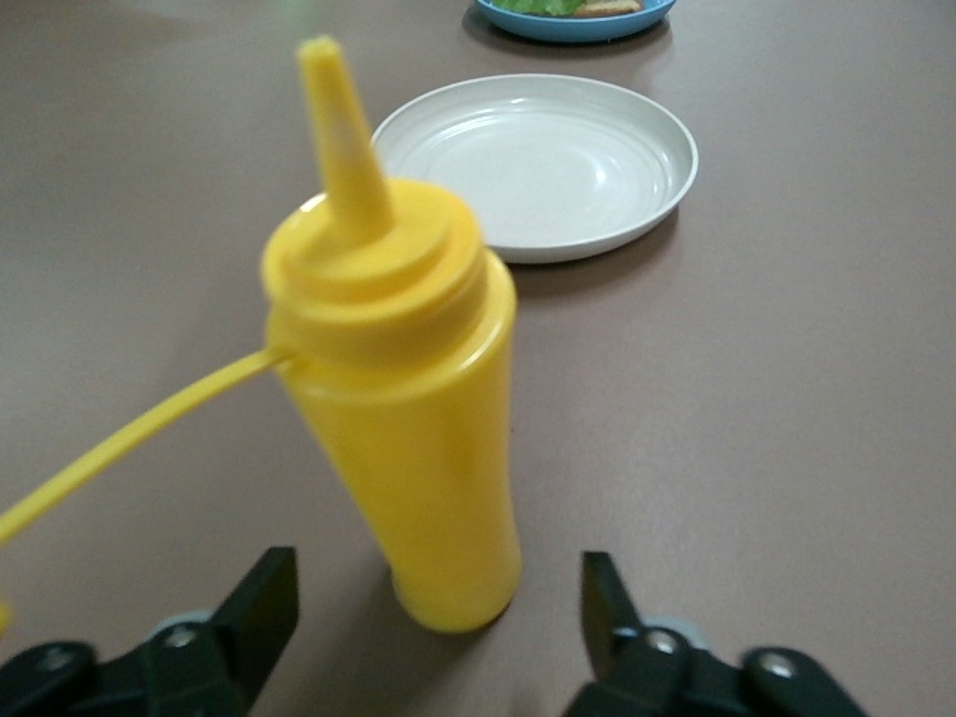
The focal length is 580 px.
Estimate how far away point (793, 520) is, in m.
0.215
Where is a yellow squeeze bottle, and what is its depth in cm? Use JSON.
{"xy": [393, 312], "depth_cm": 9.3}
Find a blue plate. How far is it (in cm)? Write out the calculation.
Position in the image: (529, 26)
Edges: (490, 21), (657, 21)
Apparent size = 657 - 490 = 167 px
Real size ~ 14.7 cm
Distance = focal length * real size / apparent size = 580 * 14.7 / 167 = 51.1 cm
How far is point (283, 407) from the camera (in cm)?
25.8
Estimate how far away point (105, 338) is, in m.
0.291
